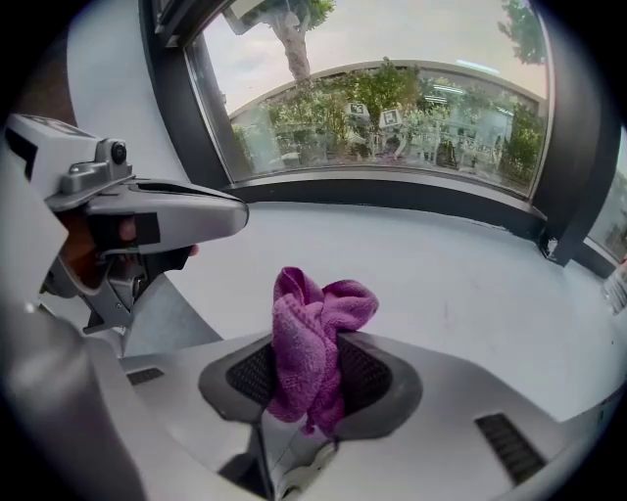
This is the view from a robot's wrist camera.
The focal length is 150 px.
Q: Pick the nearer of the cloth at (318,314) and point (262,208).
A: The cloth at (318,314).
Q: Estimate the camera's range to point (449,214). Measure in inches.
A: Approximately 8 in.
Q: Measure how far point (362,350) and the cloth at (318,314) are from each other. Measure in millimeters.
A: Approximately 34 mm.
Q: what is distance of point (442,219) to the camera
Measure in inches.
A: Approximately 8 in.
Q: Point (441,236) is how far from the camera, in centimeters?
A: Approximately 18 cm.
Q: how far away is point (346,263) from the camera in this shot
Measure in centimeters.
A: Approximately 19 cm.
